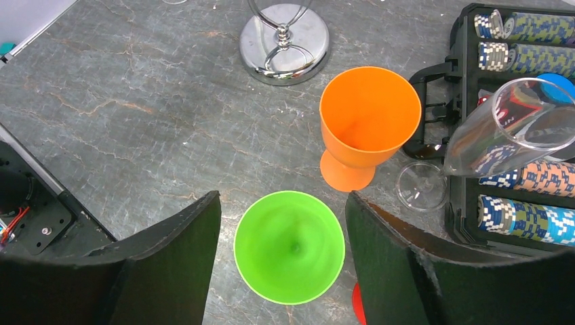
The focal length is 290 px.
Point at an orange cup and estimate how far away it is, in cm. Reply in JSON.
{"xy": [370, 111], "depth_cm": 31.3}
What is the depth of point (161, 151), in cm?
43.4
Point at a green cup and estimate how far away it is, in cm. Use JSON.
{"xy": [290, 246], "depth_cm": 31.6}
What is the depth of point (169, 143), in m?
0.44
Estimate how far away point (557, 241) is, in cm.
30.1
